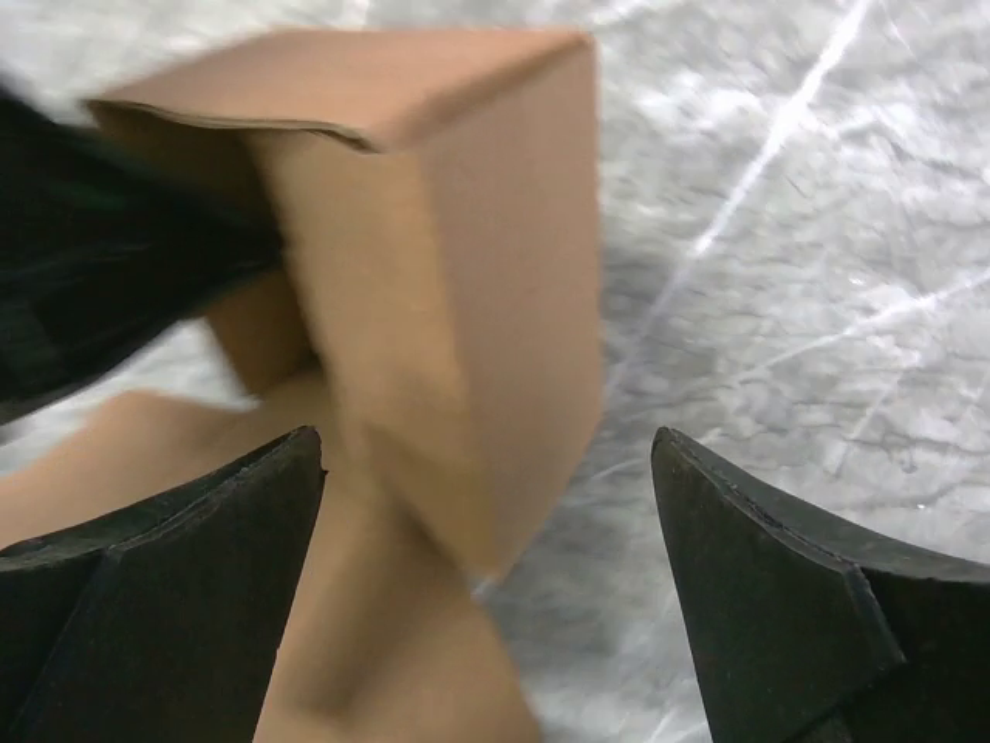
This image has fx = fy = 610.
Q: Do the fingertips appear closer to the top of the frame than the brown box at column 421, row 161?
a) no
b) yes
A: a) no
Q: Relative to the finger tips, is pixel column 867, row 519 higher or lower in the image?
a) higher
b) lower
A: b) lower
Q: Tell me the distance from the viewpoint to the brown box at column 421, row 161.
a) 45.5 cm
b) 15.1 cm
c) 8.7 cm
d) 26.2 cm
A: c) 8.7 cm
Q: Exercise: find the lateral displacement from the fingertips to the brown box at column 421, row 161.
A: left by 0.7 cm
